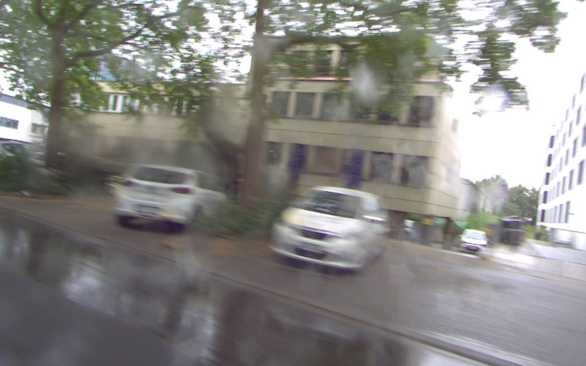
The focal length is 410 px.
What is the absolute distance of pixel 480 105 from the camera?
1401cm

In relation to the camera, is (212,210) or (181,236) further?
(212,210)

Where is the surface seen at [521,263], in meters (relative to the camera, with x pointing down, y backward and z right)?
(2.55, -12.88, 7.49)

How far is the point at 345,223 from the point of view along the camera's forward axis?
7.27m

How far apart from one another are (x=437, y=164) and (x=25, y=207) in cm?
1624

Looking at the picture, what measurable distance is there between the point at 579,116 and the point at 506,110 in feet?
105

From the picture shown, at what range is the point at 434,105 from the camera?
63.7 ft

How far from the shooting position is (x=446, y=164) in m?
21.4

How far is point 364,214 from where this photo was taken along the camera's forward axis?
773 centimetres

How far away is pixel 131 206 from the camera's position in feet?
29.4

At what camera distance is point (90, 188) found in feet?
49.1

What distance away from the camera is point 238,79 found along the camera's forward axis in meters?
17.6

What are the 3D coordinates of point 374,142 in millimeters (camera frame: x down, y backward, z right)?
(-1991, -20555, 4181)

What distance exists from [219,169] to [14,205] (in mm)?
14735

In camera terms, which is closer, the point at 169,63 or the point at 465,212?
the point at 169,63

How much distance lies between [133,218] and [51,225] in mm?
1518

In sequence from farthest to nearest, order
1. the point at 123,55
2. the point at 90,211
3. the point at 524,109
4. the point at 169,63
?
1. the point at 123,55
2. the point at 169,63
3. the point at 524,109
4. the point at 90,211

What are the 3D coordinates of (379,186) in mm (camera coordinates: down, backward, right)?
(178, -20215, 4359)

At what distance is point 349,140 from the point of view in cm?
2124

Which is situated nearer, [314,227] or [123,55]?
[314,227]

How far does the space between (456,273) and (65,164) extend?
12332mm

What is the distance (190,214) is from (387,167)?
16546 millimetres

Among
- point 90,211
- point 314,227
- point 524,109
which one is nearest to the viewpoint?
point 314,227
